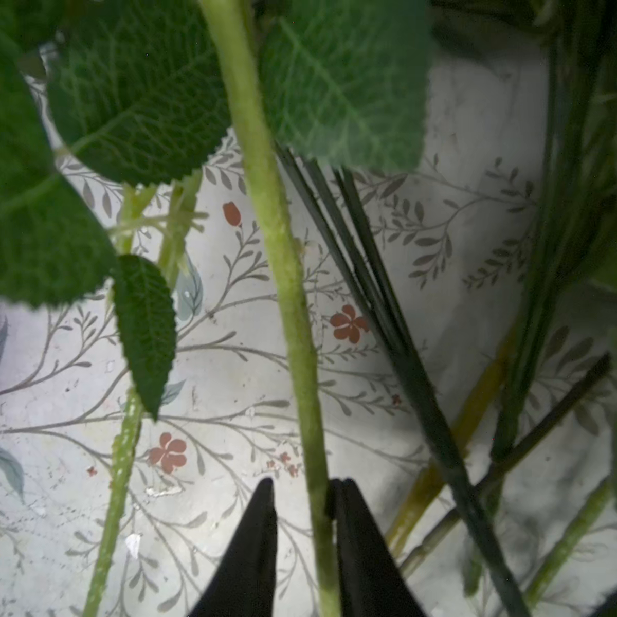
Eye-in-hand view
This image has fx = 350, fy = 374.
If you guide a person sharing the camera's view toward the thick pale-green flower stem at (115, 508) by clock directions, with 12 straight ahead, is it closer to 9 o'clock or 3 o'clock?
A) 9 o'clock
B) 3 o'clock

A)

Quick one: tapping the thick pale-green flower stem at (115, 508) to move it nearer the green stem at (598, 500). left or right side, as seen in the image?
A) right
B) left

B)

